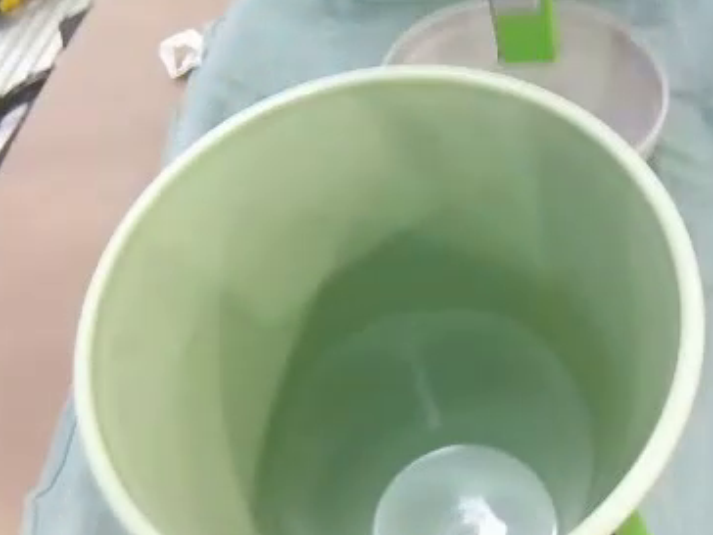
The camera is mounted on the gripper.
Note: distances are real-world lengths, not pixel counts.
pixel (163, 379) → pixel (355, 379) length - 52 mm
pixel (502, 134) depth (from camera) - 111 mm
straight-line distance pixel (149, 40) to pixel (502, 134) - 383 mm
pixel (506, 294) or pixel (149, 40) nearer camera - pixel (506, 294)
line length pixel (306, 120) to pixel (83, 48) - 400 mm
